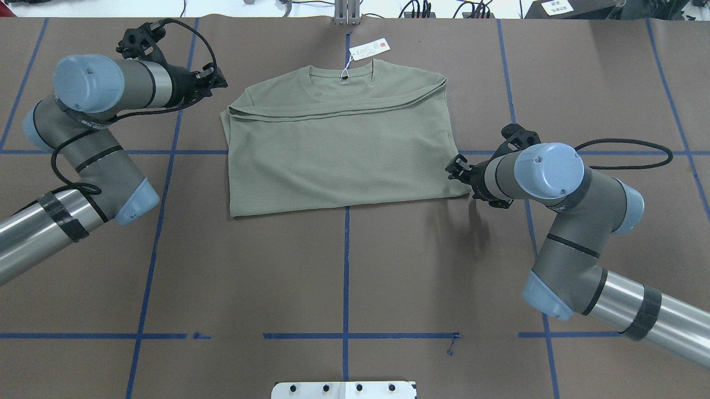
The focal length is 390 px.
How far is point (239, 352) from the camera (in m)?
0.742
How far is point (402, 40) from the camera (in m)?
1.019
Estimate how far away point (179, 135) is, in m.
0.905
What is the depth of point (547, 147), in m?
0.517
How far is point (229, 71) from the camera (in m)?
0.976
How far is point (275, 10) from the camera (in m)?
1.195
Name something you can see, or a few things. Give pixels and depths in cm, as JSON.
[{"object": "white metal mounting plate", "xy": [376, 389], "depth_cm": 70.8}, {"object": "aluminium frame post", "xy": [346, 12], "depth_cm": 99.1}]
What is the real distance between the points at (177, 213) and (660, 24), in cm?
131.5
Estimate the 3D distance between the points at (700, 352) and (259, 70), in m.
0.984
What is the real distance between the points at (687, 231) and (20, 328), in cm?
138.2
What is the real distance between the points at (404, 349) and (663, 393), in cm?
49.3
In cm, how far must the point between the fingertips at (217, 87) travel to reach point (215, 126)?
12.2
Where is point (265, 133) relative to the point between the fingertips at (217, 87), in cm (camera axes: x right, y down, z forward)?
9.0, 8.9, 6.2
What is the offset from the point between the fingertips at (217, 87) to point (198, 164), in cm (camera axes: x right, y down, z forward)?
-6.3, 15.9, 5.9
